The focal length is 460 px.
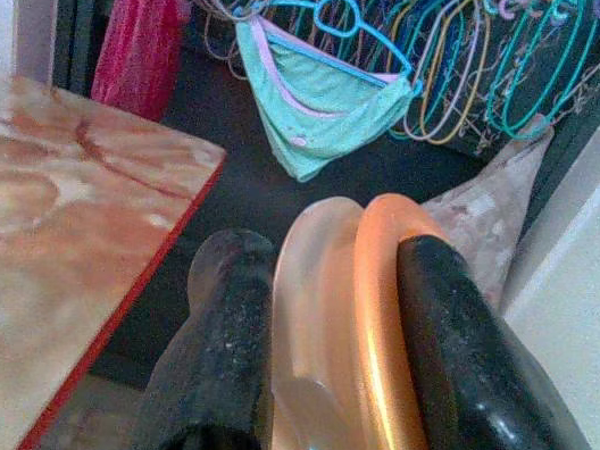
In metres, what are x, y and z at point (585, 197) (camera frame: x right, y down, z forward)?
(0.398, -0.039, 0.636)

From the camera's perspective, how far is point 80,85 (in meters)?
0.71

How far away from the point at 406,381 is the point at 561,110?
73.4cm

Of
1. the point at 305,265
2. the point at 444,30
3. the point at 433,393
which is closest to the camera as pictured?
the point at 433,393

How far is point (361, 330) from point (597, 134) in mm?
729

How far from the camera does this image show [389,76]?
638mm

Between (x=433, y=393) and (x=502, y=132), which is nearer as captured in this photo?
(x=433, y=393)

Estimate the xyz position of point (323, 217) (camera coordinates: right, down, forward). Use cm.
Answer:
(0.6, -0.2, 10.8)

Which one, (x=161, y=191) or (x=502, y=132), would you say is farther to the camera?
(x=502, y=132)

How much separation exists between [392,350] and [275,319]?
22 millimetres

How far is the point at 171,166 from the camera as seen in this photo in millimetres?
472

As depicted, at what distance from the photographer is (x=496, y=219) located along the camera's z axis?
693mm

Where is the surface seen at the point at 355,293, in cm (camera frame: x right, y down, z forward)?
(1.0, 1.2, 8.2)

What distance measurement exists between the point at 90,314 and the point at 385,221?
21.7 centimetres

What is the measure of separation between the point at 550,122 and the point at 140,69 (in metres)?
0.58

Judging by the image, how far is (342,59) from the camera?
65.7 centimetres

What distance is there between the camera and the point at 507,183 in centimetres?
68.3

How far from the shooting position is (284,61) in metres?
0.64

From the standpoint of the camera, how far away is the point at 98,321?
258 mm

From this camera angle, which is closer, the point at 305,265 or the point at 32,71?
the point at 305,265

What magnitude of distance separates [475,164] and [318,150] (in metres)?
0.25

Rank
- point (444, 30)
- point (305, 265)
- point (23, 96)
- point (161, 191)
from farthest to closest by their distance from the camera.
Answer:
1. point (444, 30)
2. point (23, 96)
3. point (161, 191)
4. point (305, 265)

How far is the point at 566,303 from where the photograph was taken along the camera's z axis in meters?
0.59
